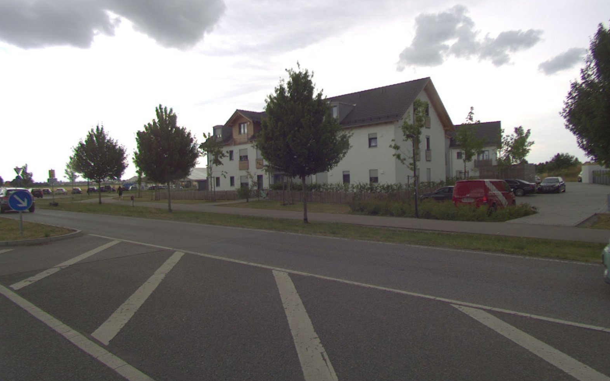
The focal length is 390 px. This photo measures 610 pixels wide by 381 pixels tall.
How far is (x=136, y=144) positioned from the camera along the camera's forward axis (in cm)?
2406

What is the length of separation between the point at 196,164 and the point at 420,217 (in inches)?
594

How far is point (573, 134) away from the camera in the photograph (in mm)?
12018

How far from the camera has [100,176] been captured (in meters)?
33.6

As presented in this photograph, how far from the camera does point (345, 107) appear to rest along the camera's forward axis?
34578mm

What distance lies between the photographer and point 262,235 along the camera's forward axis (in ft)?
38.2

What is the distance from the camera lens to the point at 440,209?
1904 centimetres

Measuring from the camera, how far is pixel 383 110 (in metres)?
32.0

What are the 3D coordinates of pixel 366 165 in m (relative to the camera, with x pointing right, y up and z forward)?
(5.07, 2.01, 32.11)

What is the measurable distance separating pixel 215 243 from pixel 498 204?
1622 centimetres

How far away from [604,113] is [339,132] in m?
10.00

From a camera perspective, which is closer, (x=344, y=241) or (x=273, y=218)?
(x=344, y=241)

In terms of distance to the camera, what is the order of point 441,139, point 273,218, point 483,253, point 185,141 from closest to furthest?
point 483,253, point 273,218, point 185,141, point 441,139

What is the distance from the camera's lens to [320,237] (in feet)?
36.0

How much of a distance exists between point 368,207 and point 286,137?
7.47 metres

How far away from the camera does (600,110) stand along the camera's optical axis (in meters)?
9.98

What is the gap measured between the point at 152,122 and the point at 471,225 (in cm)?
1972

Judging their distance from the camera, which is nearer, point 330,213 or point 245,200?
point 330,213

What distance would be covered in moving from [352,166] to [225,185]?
1762 cm

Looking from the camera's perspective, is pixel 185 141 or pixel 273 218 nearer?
pixel 273 218

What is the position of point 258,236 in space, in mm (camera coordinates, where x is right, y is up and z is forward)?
(-1392, -1319, 11478)

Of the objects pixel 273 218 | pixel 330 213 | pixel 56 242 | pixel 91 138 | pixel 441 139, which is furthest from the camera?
pixel 441 139

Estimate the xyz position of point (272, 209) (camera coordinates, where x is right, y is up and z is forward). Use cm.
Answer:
(-231, -128, 2712)
